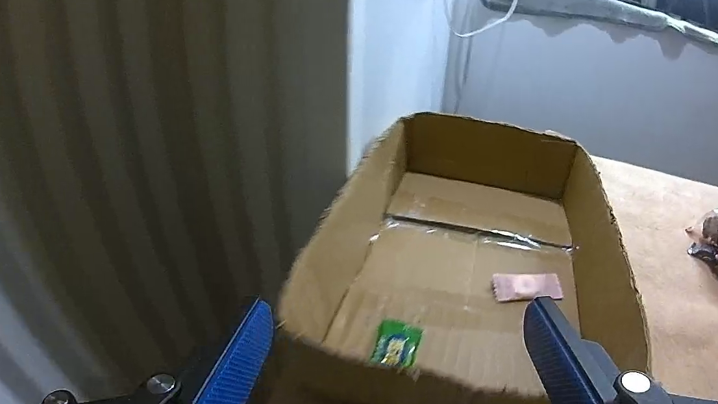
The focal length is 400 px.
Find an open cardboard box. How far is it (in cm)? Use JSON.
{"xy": [491, 154], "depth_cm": 36.1}
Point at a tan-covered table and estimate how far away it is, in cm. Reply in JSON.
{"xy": [681, 327], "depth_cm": 23.1}
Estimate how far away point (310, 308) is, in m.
0.201
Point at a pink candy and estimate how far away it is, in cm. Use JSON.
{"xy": [528, 287], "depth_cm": 26.1}
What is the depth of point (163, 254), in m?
0.272
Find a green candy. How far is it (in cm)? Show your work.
Position in the image: (400, 343)
Edge pixels: (377, 339), (417, 351)
Span in pixels = sqrt((417 - 377)**2 + (351 - 339)**2) = 42 px
Physical span ~ 2.4 cm
Distance from the camera = focal length * physical span / span in pixels = 400 * 2.4 / 42 = 22.9 cm
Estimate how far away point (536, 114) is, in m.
0.849
